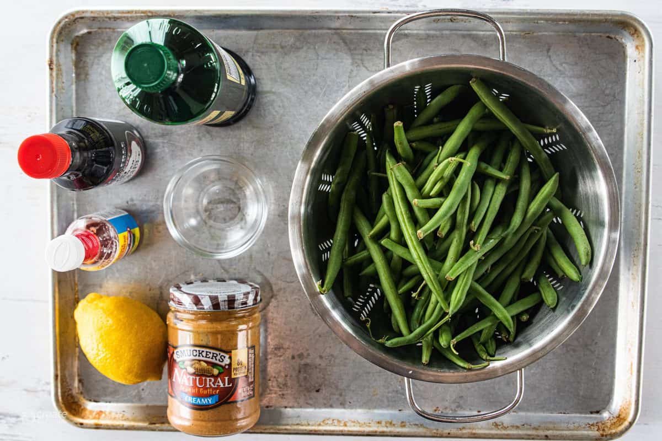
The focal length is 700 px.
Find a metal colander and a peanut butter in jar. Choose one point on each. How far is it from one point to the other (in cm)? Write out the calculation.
Metal colander: at (564, 155), depth ≈ 50.9 cm
Peanut butter in jar: at (214, 358), depth ≈ 51.8 cm
Difference in the image plane ≈ 29.7 cm
Depth difference = 51.8 - 50.9 = 0.9 cm
Straight-line distance = √(difference in the image plane² + depth difference²) = √(29.7² + 0.9²) = 29.7 cm
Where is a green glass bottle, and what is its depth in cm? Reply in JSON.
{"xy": [181, 76], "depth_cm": 44.8}
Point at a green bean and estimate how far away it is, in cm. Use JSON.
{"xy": [411, 232], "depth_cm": 47.9}
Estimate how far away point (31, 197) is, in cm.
60.2
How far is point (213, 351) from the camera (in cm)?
51.8
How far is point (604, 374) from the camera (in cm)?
57.0
